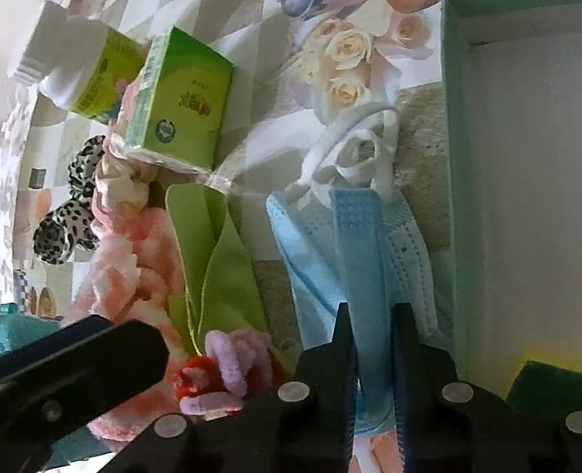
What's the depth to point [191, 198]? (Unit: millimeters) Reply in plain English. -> Roughly 174 mm.
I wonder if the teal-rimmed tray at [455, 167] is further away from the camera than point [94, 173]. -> No
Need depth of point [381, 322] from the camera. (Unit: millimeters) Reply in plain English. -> 107 mm, roughly.
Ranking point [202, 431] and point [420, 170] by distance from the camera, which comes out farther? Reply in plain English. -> I think point [420, 170].
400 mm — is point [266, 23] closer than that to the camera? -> Yes
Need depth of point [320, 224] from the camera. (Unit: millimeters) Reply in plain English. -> Roughly 135 mm.
